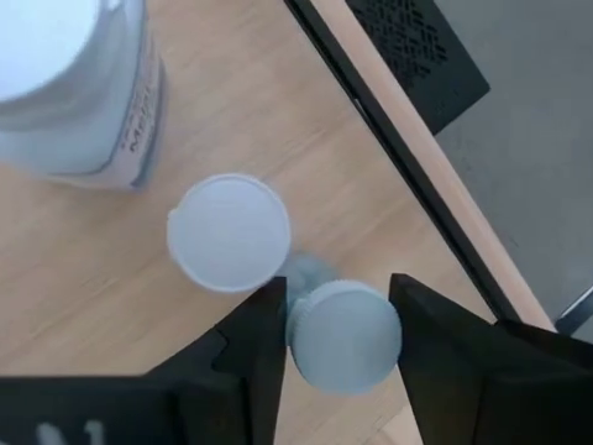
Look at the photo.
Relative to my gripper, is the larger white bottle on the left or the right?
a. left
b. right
a

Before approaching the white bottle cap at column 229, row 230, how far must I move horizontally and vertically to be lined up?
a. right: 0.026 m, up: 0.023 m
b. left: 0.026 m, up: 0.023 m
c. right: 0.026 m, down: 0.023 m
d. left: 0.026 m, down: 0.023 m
b

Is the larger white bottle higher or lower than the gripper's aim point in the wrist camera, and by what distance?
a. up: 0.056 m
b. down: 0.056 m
a

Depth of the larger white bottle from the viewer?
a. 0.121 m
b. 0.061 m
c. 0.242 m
b

